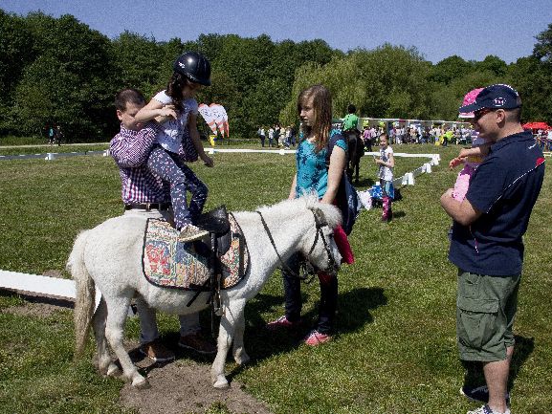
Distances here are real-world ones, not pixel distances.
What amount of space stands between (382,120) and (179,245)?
161ft

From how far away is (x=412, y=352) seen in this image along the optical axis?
543 cm

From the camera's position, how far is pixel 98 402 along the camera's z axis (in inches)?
173

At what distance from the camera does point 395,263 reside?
8658 millimetres

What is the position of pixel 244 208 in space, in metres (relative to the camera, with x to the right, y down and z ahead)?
(-0.84, 0.05, 13.17)

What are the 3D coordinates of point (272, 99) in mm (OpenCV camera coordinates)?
(-460, -12946, 59782)

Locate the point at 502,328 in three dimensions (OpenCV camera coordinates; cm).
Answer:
(176, 94, 383)

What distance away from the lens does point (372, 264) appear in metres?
8.57

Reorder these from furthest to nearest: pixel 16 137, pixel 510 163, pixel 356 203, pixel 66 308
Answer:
pixel 16 137 → pixel 66 308 → pixel 356 203 → pixel 510 163

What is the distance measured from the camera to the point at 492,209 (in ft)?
12.2

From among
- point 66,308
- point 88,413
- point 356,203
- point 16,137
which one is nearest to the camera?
point 88,413

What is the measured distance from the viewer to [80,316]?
185 inches

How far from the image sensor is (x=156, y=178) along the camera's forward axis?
15.8 feet

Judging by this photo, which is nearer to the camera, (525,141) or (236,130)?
(525,141)

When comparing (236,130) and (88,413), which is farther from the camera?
(236,130)

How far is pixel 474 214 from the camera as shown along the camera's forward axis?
3.65m

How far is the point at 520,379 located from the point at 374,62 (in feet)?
225

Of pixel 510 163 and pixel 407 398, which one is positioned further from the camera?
pixel 407 398

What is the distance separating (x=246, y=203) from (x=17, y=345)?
8893mm

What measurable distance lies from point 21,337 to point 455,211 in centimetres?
484

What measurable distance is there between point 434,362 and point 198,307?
8.37 feet

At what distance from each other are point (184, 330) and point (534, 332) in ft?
13.8

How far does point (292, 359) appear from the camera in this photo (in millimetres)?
5234
